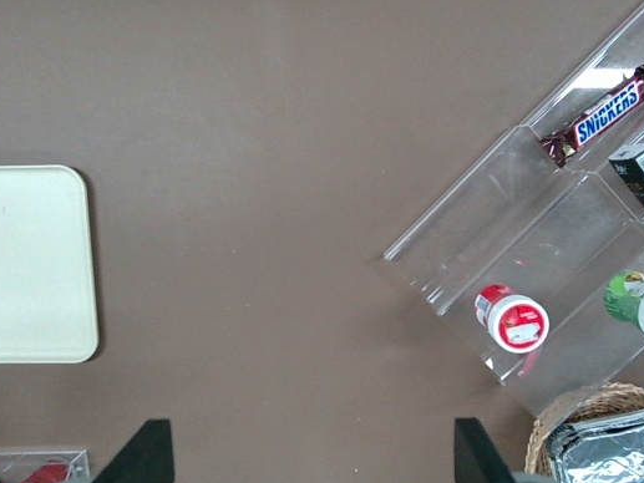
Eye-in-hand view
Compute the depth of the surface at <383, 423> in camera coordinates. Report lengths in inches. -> 25.2 inches.
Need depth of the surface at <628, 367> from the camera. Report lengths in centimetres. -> 60.7 centimetres.
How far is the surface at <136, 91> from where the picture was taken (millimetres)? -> 620 millimetres.
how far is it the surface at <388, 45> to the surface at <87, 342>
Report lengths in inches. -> 21.0 inches.
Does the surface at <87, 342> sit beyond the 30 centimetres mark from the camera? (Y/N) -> Y.
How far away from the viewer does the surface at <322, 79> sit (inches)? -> 23.5 inches.
